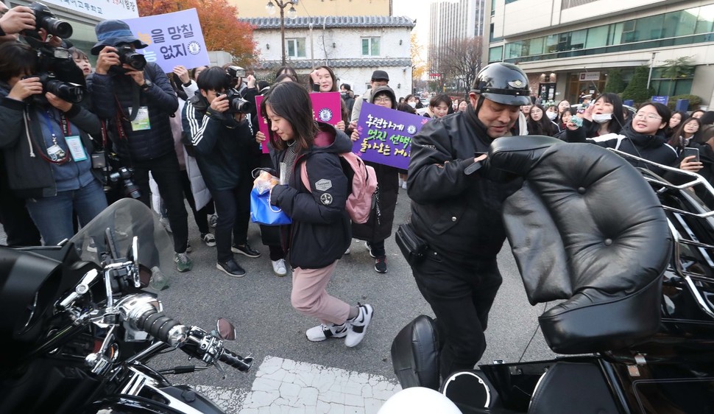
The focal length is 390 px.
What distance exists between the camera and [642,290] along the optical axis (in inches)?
38.3

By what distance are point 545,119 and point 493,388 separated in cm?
604

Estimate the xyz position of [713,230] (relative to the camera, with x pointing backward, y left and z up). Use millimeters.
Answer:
(-1298, -1189, -77)

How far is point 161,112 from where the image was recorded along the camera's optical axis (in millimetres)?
3721

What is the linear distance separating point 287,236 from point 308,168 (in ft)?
1.96

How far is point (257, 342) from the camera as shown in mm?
3000

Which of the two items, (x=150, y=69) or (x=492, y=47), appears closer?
(x=150, y=69)

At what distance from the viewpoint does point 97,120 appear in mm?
3096

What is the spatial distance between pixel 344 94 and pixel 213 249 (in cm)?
335

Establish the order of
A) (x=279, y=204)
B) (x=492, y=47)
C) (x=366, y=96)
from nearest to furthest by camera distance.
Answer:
(x=279, y=204) < (x=366, y=96) < (x=492, y=47)

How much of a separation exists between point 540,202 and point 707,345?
24.0 inches

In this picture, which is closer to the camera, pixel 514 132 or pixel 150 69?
pixel 514 132

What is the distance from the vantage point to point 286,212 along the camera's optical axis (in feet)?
8.20

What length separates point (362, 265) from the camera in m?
4.30

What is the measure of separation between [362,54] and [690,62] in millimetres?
21528

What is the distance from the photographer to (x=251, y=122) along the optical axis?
14.5 ft

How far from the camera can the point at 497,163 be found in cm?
148

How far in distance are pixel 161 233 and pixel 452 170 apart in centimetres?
137

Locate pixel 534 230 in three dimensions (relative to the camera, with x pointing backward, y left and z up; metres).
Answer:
(-1.31, -0.59, -0.08)

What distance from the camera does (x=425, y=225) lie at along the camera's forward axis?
216 cm

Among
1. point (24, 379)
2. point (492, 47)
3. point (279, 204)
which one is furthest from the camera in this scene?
point (492, 47)

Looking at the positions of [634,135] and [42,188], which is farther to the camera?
[634,135]

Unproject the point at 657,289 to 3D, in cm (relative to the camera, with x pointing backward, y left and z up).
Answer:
(-99, -77, -21)
